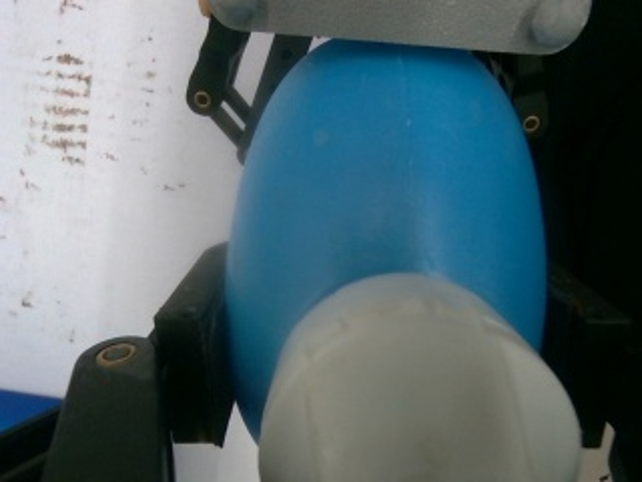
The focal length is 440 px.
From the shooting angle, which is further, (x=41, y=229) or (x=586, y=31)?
(x=586, y=31)

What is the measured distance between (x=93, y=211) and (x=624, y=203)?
0.42 meters

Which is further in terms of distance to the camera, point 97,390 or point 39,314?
point 39,314

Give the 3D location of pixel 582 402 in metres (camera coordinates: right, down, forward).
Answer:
(0.045, 0.028, 0.075)

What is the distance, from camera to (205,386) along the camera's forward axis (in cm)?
7.4

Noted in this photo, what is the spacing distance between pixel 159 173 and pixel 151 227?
0.04 metres

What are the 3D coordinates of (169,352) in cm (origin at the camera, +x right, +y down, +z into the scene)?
(-2.5, 1.9, 7.3)

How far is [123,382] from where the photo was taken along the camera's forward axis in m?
0.06

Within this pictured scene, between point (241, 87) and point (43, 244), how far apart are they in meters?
0.19

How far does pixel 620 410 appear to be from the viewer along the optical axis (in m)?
0.07

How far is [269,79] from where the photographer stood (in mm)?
126

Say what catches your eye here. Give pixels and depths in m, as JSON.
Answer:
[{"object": "pale grey cap", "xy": [422, 390], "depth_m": 0.050}]

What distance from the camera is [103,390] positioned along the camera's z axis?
2.44 inches

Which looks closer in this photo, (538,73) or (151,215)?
(538,73)

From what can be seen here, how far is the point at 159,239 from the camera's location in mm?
320

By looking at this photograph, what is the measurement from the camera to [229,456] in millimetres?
363

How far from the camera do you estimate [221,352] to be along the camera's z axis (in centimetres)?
7.9

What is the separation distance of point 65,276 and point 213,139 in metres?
0.15
